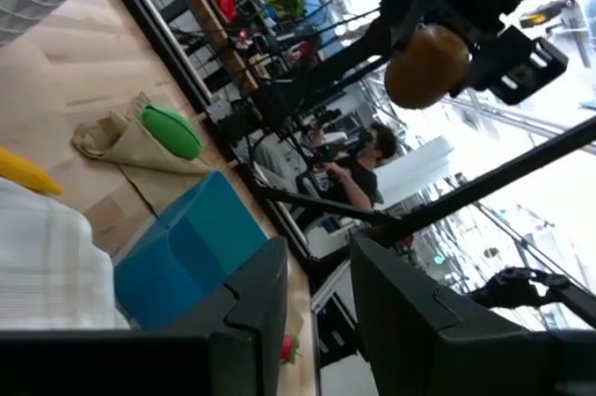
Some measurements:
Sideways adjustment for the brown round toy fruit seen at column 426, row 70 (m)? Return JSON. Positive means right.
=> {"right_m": 0.095}
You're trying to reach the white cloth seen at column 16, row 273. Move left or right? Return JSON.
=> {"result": "left"}
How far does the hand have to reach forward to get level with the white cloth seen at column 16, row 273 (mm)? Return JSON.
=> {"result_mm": 78}
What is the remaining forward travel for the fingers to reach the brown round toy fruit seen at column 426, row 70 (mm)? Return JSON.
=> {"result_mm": 212}
